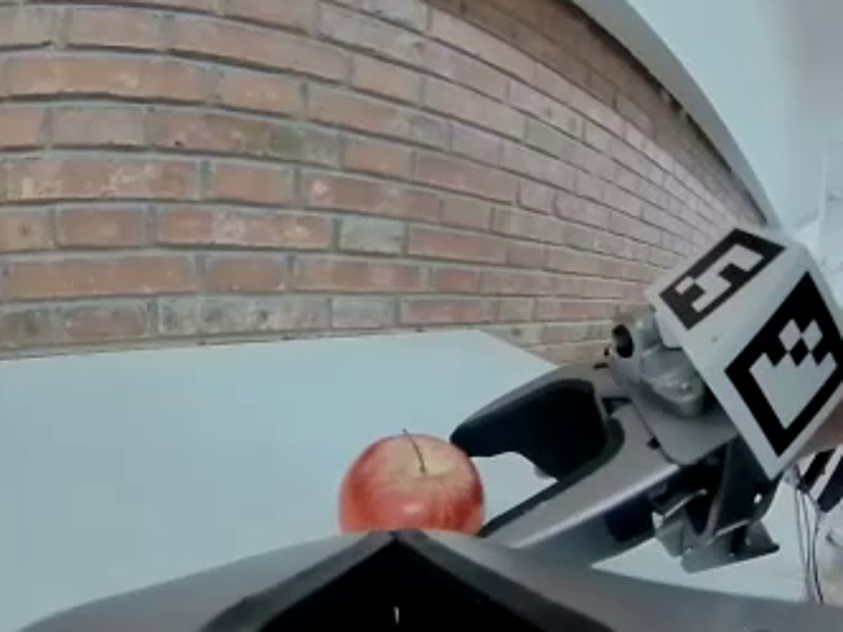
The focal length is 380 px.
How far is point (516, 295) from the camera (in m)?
0.79
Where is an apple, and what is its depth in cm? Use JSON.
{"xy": [412, 483], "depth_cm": 18.4}
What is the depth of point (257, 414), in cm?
36.3
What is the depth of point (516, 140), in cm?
64.9
